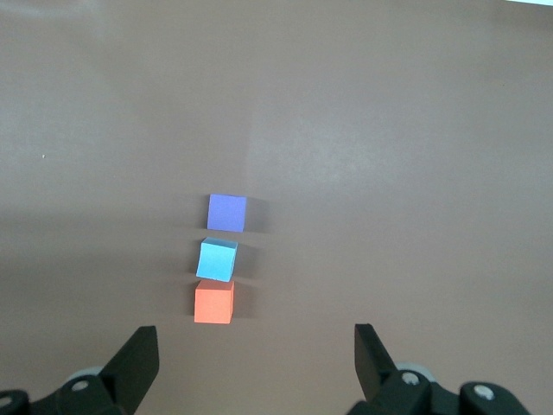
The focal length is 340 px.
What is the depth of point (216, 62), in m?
0.60
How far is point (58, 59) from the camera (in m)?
0.59
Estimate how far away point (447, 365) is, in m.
0.67
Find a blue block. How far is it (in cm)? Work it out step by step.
Location: (218, 252)
Edge pixels: (200, 256), (234, 262)
Apparent span = √((234 − 200)² + (262 − 256)²) = 35 px
Physical span ≈ 6.0 cm
Distance = focal length × physical span / apparent span = 340 × 6.0 / 35 = 58.3 cm
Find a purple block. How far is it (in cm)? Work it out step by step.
Location: (227, 207)
Edge pixels: (208, 211), (244, 214)
Apparent span = √((244 − 208)² + (214 − 211)²) = 36 px
Physical span ≈ 6.2 cm
Distance = focal length × physical span / apparent span = 340 × 6.2 / 36 = 58.6 cm
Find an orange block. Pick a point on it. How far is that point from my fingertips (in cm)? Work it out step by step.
Where the fingertips would meet: at (256, 330), depth ≈ 16.4 cm
Orange block: at (213, 303), depth ≈ 58.5 cm
Forward = object depth − fingertip depth = 58.5 − 16.4 = 42.1 cm
Right of the fingertips ≈ -10.3 cm
Down from the fingertips ≈ 10.5 cm
Straight-line distance = √(forward² + right² + down²) = √(42.1² + (-10.3)² + 10.5²) = 44.6 cm
